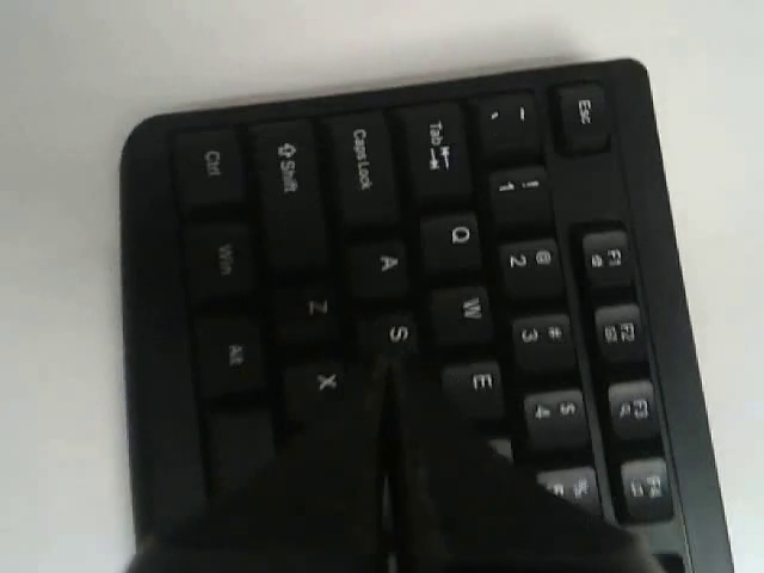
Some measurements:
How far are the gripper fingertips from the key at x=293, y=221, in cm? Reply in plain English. Straight-line range from the fingertips to the key at x=293, y=221: 5.7 cm.
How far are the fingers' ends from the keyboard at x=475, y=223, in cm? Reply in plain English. The keyboard is located 5.6 cm from the end effector's fingertips.
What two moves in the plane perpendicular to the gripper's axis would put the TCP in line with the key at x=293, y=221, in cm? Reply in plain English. In gripper coordinates, pointing the fingers straight at the key at x=293, y=221 calls for a shift of 2.3 cm to the left and 3.2 cm up.
